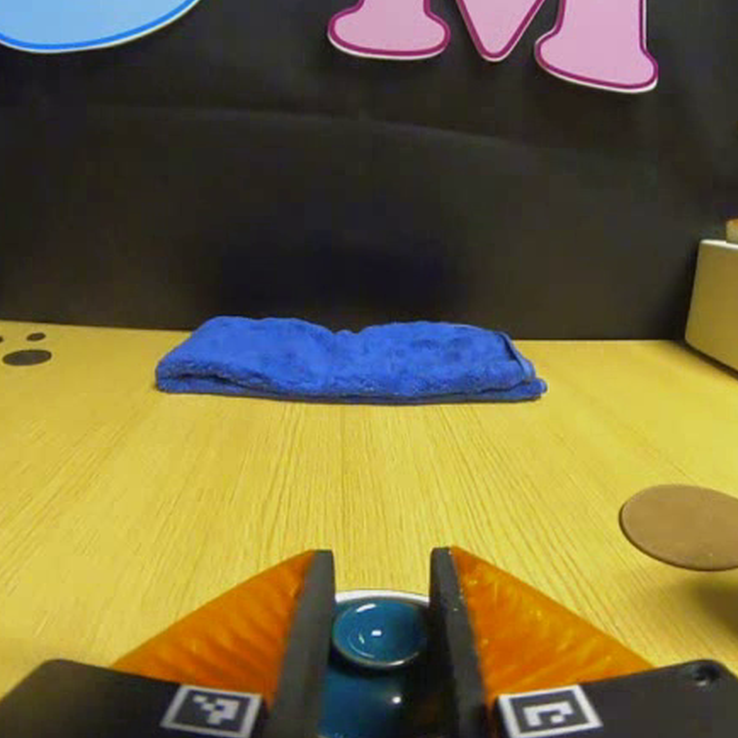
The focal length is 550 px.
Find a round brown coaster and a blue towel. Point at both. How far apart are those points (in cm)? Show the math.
Round brown coaster: at (699, 529), depth ~ 24.5 cm
Blue towel: at (397, 363), depth ~ 52.2 cm
Gap in the image plane ~ 18.3 cm
Depth gap = 52.2 - 24.5 = 27.7 cm
Straight-line distance = sqrt(gap in the image plane**2 + depth gap**2) = sqrt(18.3**2 + 27.7**2) = 33.2 cm
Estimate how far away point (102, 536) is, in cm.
22.5
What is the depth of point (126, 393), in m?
0.44
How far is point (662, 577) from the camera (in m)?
0.21
